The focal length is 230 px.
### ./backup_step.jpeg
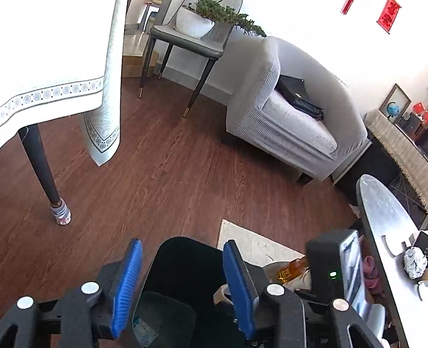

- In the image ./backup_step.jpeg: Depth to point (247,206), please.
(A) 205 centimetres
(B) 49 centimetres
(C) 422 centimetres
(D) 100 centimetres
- D
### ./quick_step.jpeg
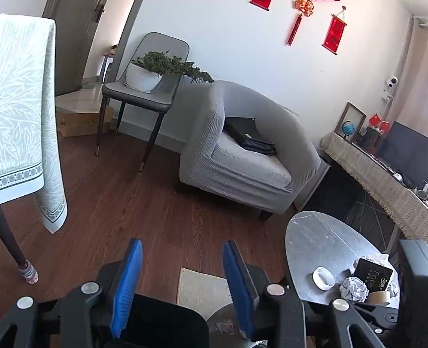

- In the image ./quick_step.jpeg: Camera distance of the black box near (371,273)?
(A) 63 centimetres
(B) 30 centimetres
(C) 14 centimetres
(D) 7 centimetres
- B
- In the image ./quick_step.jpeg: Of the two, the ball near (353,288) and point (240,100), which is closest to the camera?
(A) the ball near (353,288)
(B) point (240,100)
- A
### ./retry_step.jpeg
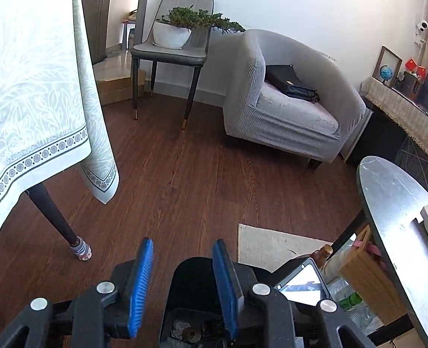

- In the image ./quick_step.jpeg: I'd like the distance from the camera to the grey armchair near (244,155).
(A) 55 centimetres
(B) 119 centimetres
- B
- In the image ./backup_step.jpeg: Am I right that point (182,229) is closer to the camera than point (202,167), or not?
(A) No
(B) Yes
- B
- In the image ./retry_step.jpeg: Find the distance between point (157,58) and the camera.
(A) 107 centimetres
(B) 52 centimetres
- A
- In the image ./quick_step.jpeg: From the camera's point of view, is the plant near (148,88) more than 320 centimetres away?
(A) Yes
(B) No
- B
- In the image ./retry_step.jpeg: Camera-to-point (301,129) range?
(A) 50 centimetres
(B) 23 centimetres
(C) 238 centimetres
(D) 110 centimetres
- D
